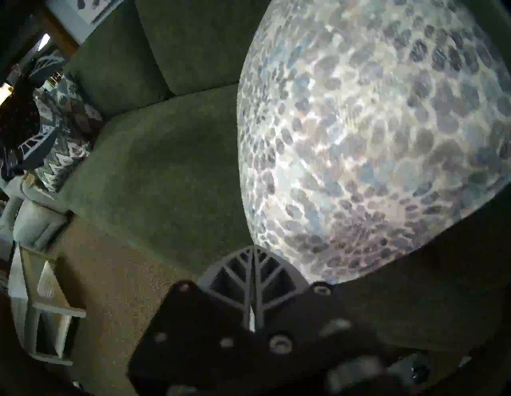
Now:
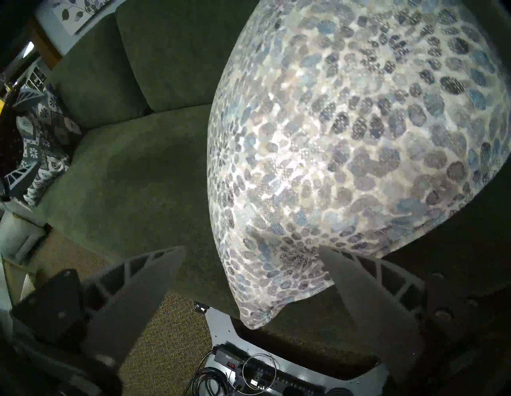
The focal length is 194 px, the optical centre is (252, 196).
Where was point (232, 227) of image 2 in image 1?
[272, 192]
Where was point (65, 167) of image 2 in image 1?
[86, 153]
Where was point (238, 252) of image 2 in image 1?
[278, 222]
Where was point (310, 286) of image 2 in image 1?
[361, 264]
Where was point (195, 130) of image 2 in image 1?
[219, 111]
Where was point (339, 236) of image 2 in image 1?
[412, 195]
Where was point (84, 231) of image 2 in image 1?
[105, 215]
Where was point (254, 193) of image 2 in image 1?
[306, 146]
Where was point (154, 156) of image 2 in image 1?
[177, 138]
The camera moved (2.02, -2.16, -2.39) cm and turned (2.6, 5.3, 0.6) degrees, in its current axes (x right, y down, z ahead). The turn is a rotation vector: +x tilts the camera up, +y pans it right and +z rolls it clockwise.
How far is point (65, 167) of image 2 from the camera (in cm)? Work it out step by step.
In image 1: (86, 153)
Lens distortion: too large to triangulate
Depth: about 79.2 cm
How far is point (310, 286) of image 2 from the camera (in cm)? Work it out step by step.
In image 1: (361, 264)
Lens distortion: too large to triangulate
Depth: about 16.7 cm
